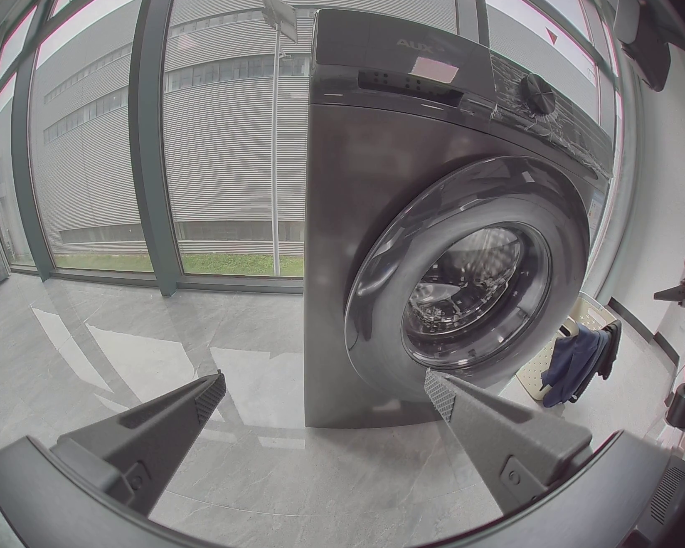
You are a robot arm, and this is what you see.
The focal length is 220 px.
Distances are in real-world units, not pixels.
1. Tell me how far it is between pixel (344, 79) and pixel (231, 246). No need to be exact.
103cm.
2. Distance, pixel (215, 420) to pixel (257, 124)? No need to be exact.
110cm.
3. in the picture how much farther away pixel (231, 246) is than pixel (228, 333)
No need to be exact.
21cm.
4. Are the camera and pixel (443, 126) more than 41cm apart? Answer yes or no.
No.
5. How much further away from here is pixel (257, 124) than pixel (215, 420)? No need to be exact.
26cm.
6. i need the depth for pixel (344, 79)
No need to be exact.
17cm.
